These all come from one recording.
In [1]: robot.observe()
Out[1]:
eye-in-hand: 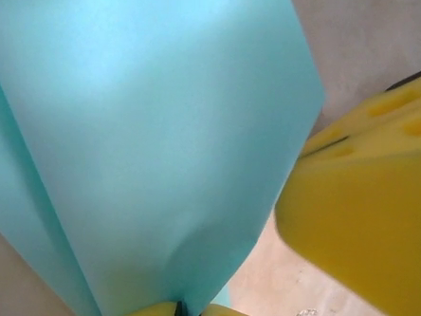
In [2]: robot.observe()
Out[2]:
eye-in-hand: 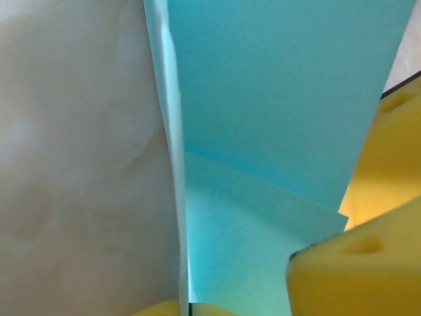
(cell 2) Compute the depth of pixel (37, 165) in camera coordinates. 7.7 cm
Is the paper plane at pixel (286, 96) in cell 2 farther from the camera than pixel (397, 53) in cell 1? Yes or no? no
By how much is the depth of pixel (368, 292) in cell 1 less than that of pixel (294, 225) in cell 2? 4.0 cm
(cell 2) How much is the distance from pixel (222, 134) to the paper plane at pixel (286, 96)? 1.9 cm
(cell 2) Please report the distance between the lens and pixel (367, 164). 10.0 cm
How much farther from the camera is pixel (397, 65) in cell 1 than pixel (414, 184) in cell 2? 4.0 cm
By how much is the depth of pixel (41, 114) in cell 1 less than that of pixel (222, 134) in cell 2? 2.6 cm
